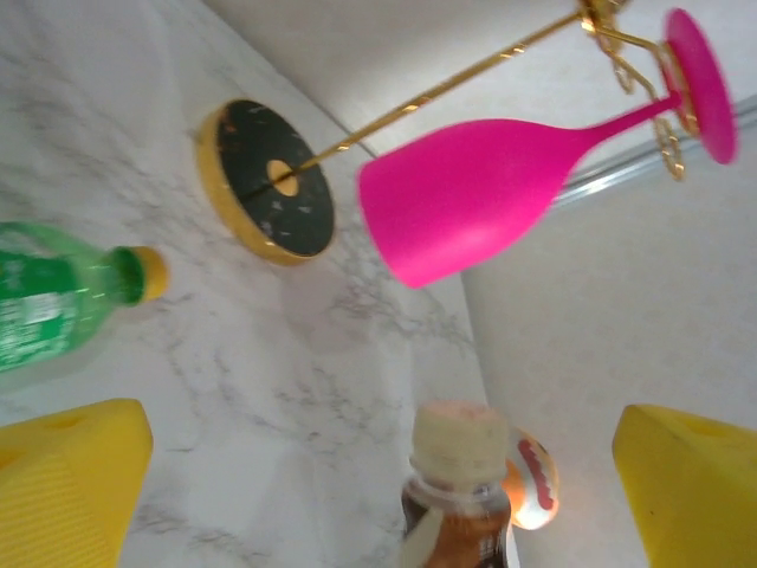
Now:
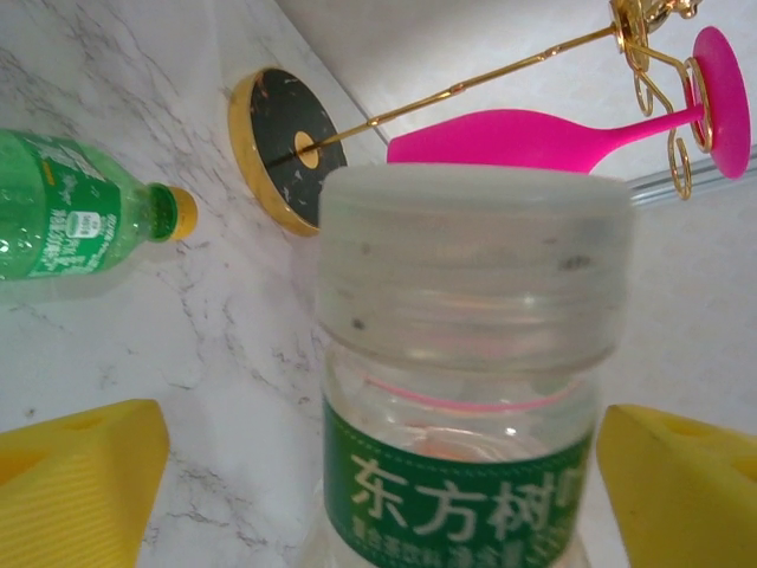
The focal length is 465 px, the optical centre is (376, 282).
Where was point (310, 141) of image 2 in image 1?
[286, 168]
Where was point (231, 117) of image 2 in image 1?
[199, 159]
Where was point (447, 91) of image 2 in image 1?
[414, 104]
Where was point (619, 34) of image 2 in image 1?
[586, 20]
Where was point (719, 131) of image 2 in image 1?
[703, 117]
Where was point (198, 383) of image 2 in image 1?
[197, 443]
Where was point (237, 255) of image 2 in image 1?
[223, 300]
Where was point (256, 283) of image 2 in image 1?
[247, 325]
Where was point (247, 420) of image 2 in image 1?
[255, 470]
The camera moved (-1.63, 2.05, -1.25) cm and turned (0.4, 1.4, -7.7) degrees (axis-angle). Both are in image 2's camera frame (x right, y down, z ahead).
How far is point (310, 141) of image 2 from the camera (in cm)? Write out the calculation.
In image 1: (286, 168)
Lens distortion: small
Corrected for the turn = (286, 168) rotated by (-0.4, -1.4, 7.7) degrees = (290, 159)
Shift in x = 290 - 310 = -20 px
Pixels from centre = 290 - 376 = -86 px
Depth = (focal length * move right - pixels from centre * move ahead) / shift = (465 * (-1.63) - (-86) * (-1.25)) / (-20) = (-757.95 - 107.5) / (-20) = -865.45 / (-20) = 43.3 cm
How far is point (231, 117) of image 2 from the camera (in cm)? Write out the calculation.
In image 1: (199, 159)
Lens distortion: small
Corrected for the turn = (199, 159) rotated by (-0.4, -1.4, 7.7) degrees = (204, 138)
Shift in x = 204 - 231 = -27 px
Pixels from centre = 204 - 376 = -172 px
Depth = (focal length * move right - pixels from centre * move ahead) / shift = (465 * (-1.63) - (-172) * (-1.25)) / (-27) = (-757.95 - 215) / (-27) = -972.95 / (-27) = 36.0 cm
